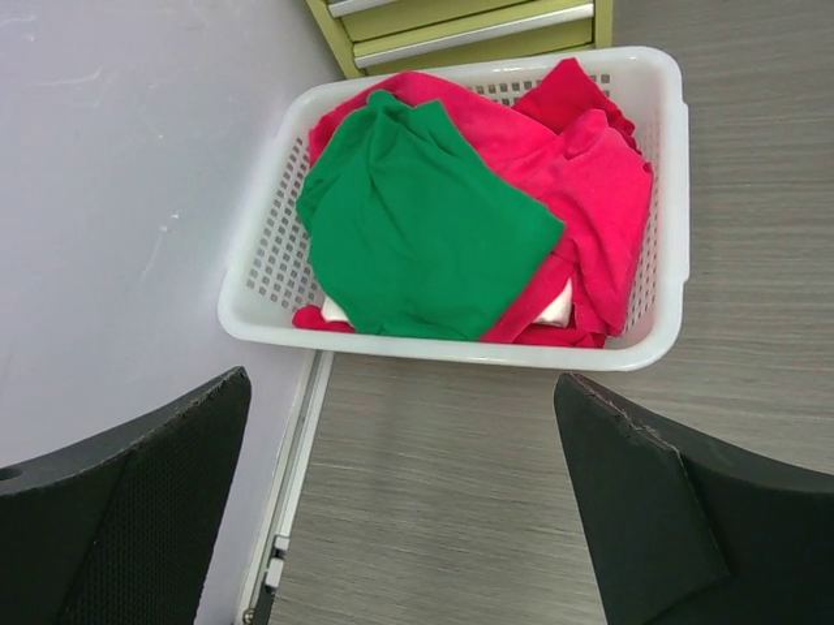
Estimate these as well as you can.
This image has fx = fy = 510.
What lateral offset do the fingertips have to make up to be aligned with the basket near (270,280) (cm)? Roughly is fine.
13 cm left
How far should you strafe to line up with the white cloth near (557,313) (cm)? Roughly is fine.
11 cm right
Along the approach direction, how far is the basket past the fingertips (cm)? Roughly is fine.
Around 24 cm
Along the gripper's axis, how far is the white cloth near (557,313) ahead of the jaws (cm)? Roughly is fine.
Around 16 cm
